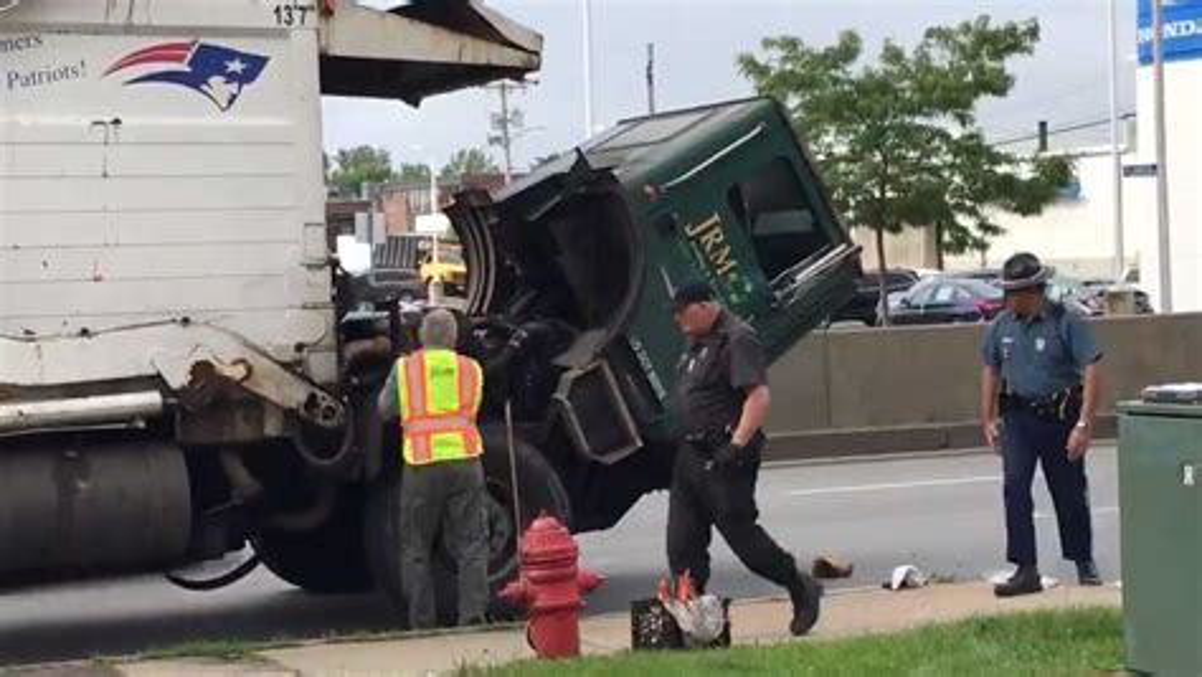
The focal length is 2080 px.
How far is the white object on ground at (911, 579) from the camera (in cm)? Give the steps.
Edge pixels: (888, 582), (928, 576)
Actual span ~ 21.1 cm
Span in pixels = sqrt((928 - 888)**2 + (582 - 576)**2) = 40 px
Depth = focal length * actual span / span in pixels = 2080 * 21.1 / 40 = 1097.2 cm
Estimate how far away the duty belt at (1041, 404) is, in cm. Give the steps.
Edge pixels: (999, 407), (1082, 401)
Actual span ~ 40.4 cm
Span in pixels = sqrt((1082 - 999)**2 + (407 - 401)**2) = 83 px
Depth = focal length * actual span / span in pixels = 2080 * 40.4 / 83 = 1012.4 cm
